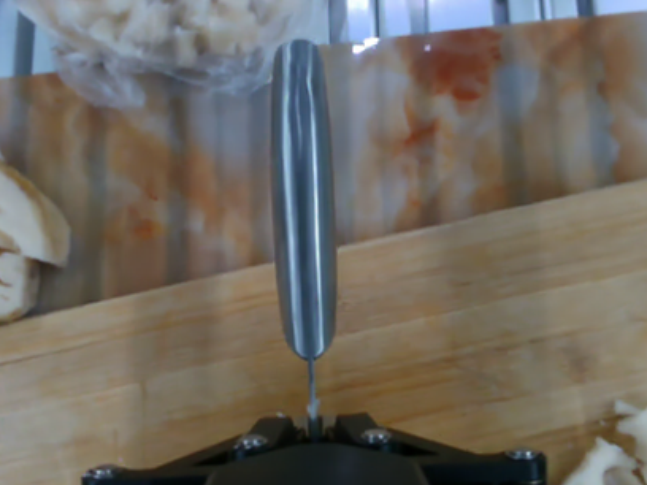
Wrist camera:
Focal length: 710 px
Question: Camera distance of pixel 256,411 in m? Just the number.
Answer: 0.304

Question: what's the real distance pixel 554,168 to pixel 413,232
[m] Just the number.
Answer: 0.076

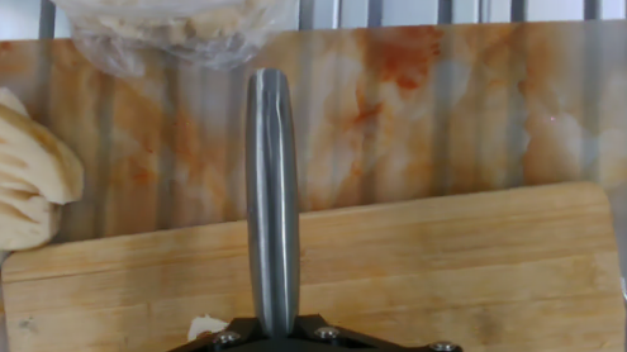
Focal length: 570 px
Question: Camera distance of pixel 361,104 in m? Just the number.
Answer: 0.335

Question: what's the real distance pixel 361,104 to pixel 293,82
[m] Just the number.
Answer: 0.042

